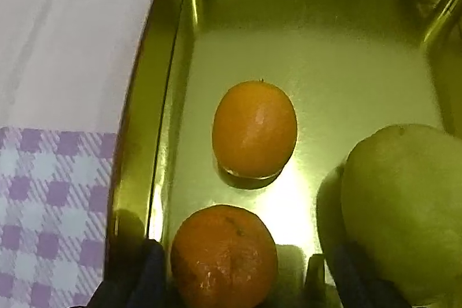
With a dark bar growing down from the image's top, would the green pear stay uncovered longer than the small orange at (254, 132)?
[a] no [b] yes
b
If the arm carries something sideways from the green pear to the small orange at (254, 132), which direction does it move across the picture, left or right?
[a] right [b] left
b
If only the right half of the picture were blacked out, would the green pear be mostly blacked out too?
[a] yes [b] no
a
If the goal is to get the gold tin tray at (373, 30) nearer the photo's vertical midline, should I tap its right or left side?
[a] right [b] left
a
